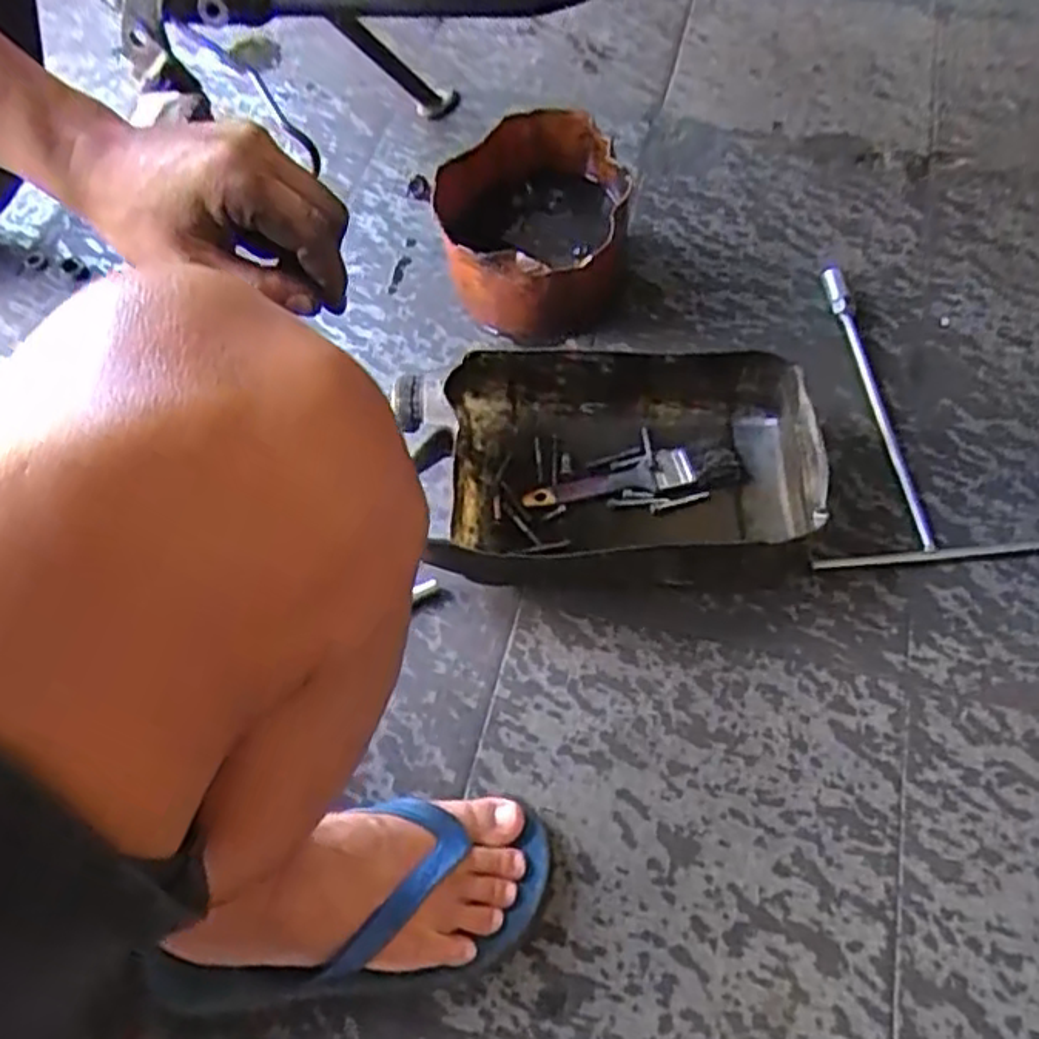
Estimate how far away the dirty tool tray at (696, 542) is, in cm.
70.1
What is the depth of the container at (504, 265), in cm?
83.8
